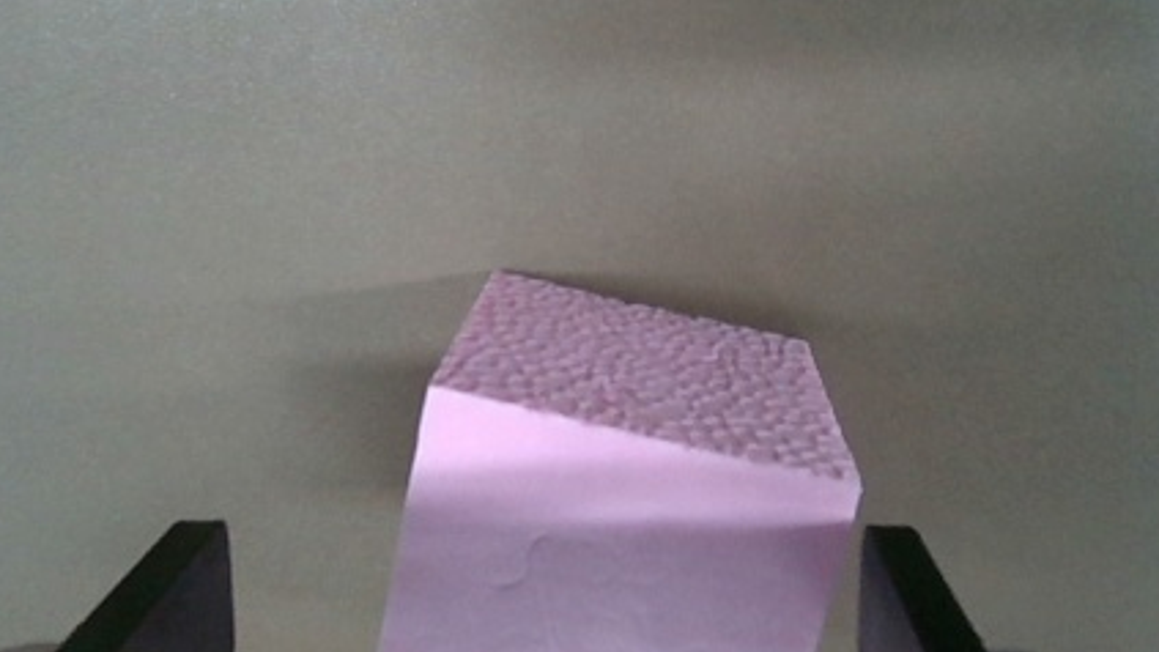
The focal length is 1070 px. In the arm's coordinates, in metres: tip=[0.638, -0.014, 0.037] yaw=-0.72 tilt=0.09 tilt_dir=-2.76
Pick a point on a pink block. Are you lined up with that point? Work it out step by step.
Pink block: pixel (620, 601)
Going straight down, the gripper lands at: (544, 585)
Error right in the picture ≈ 0.013 m
Error up in the picture ≈ 0.008 m
Picture right, in the arm's axes = (cos(yaw), sin(yaw)) = (cos(-0.72), sin(-0.72)) = (0.752, -0.659)
Picture up, in the arm's axes = (-sin(yaw), cos(yaw)) = (0.659, 0.752)
Move = error right × picture right + error up × picture up = 0.013 × (0.752, -0.659) + 0.008 × (0.659, 0.752) = (0.015, -0.003) m
Goal = tip + move = (0.638, -0.014) + (0.015, -0.003) = (0.653, -0.017) m
Distance to move = √(0.015² + (-0.003)²) = 0.015 m
Lined up (within 0.02 m)? 0.015 < 0.02, so yes
